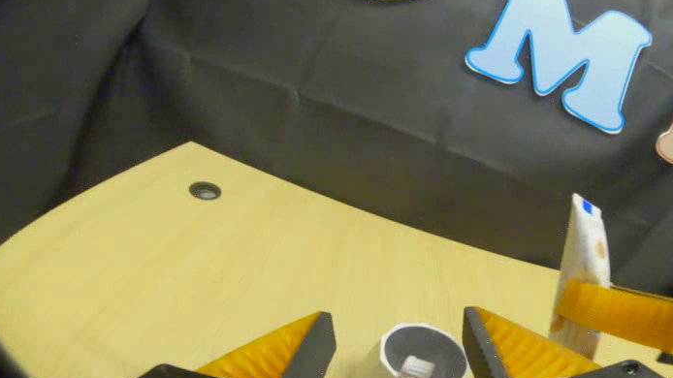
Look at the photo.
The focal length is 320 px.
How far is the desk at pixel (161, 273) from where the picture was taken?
0.329 m
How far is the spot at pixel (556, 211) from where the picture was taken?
0.588 m
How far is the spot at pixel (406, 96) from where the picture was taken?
0.565 m
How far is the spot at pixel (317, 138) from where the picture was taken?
0.636 m
